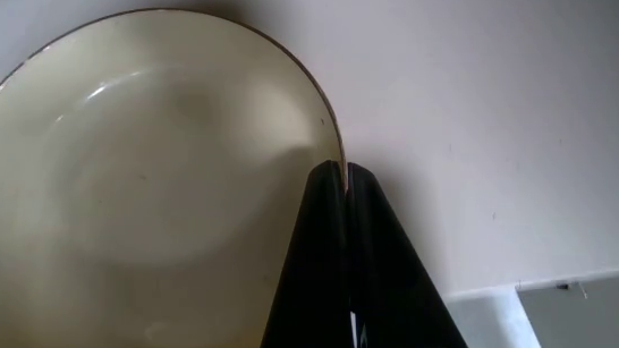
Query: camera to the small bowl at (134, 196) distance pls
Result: The depth is 6.2 in.
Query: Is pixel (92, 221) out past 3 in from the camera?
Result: yep
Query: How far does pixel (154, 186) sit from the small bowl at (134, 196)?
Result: Roughly 0.4 in in a straight line.
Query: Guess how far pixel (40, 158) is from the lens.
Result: Roughly 6.2 in from the viewpoint.
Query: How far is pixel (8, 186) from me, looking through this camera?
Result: I'd say 6.0 in.
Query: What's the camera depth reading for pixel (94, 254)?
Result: About 6.0 in.
